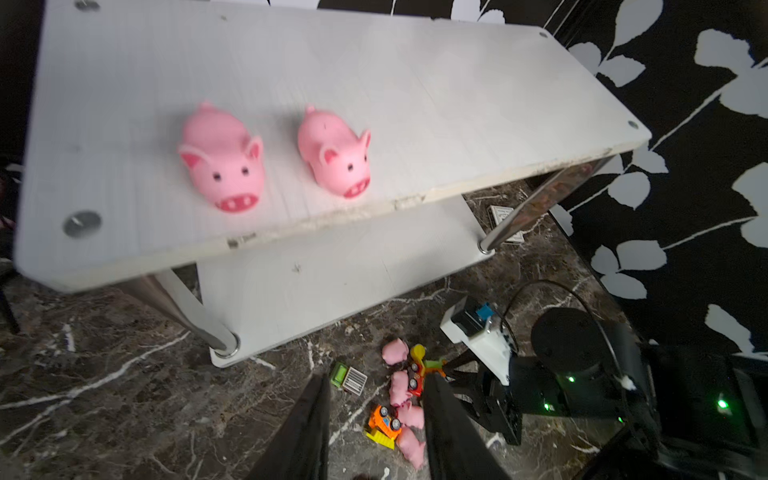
Q: In the picture, is moving to the pink pig at pixel column 220, row 152 from the centre a move away from or towards the left edge?
A: towards
Q: Would shifting the pink pig at pixel column 220, row 152 a little to the right in the picture bring it closer to the pale-pink pig at pixel column 398, row 389 there?
A: yes
Q: Using the usual image convention with the origin at the top-left corner, which has a greater row index: the pale-pink pig at pixel column 398, row 389 or the pink pig at pixel column 220, row 152?
A: the pale-pink pig
Q: If the pale-pink pig at pixel column 398, row 389 and the pink pig at pixel column 220, row 152 swapped places, would the pale-pink pig at pixel column 398, row 389 end up farther from the camera than it is now?
A: no
Q: If the pink pig at pixel column 220, row 152 is ranked as less distant from the camera than the pale-pink pig at pixel column 398, row 389, is that ranking wrong or correct?
A: correct
